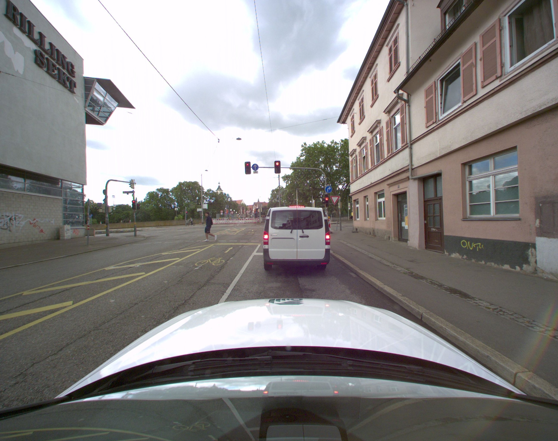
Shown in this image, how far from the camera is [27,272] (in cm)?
656

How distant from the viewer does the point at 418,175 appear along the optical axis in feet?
28.6

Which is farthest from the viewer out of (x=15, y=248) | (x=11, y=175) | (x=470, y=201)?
(x=11, y=175)

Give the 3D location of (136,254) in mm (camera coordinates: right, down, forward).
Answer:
(-6477, 1549, 9214)

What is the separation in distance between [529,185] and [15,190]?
24522 mm

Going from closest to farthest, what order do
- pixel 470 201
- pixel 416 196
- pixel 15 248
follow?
pixel 470 201, pixel 416 196, pixel 15 248

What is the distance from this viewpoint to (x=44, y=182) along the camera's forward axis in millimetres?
15407

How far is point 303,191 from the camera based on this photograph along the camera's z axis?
42402 millimetres

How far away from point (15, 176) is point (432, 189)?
939 inches

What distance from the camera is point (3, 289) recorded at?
480 centimetres

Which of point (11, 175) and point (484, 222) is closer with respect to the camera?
point (484, 222)

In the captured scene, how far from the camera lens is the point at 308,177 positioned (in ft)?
138

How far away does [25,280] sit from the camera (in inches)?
218

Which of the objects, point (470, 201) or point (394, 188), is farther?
point (394, 188)

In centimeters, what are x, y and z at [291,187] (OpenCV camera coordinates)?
(186, -668, 4385)

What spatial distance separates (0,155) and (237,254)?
14.8 metres

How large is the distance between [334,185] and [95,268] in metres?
41.9

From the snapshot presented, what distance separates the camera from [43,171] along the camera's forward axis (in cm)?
1410

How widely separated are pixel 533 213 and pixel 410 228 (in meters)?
4.77

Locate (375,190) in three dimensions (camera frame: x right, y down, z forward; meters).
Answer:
(6.07, -1.83, 13.66)

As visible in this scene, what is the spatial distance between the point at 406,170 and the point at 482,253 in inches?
191

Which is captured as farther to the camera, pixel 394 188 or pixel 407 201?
pixel 394 188

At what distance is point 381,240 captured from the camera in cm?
1191
